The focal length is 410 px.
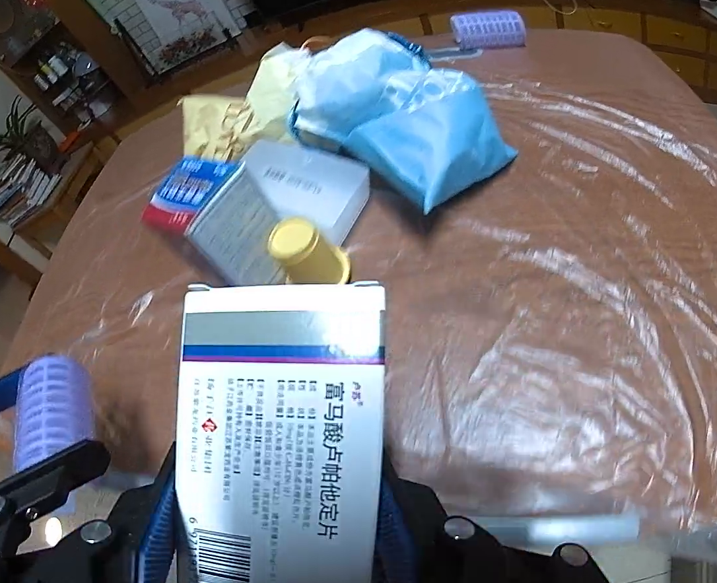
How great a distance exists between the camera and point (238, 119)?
263 millimetres

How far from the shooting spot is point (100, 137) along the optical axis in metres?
1.647

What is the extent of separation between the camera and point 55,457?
10.7cm

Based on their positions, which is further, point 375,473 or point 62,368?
point 62,368

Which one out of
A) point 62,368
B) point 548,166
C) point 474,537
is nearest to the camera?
point 474,537

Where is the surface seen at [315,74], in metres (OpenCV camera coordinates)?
(-0.020, -0.135, 0.226)

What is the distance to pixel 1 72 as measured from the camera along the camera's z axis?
1341 mm

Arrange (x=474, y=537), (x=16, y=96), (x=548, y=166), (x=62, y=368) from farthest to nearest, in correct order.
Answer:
(x=16, y=96) > (x=548, y=166) > (x=62, y=368) > (x=474, y=537)

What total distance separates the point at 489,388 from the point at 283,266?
4.44 inches

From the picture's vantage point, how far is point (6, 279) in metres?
2.223

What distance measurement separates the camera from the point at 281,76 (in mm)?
264

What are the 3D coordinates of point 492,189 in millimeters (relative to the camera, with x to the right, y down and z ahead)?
(83, -64, 236)

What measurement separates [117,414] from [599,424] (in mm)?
269

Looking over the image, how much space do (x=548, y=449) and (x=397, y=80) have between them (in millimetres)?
203

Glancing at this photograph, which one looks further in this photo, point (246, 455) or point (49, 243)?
point (49, 243)

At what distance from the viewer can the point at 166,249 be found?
0.295m

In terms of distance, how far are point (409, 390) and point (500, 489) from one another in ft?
0.201

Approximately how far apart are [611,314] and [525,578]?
0.149 meters

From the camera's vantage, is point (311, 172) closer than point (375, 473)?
No

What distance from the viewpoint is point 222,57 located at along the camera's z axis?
62.85 inches

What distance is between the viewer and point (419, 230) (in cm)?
23.3

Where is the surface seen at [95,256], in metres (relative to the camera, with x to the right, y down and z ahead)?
(-0.248, -0.042, 0.331)

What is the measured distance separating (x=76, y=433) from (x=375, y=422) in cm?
13.1
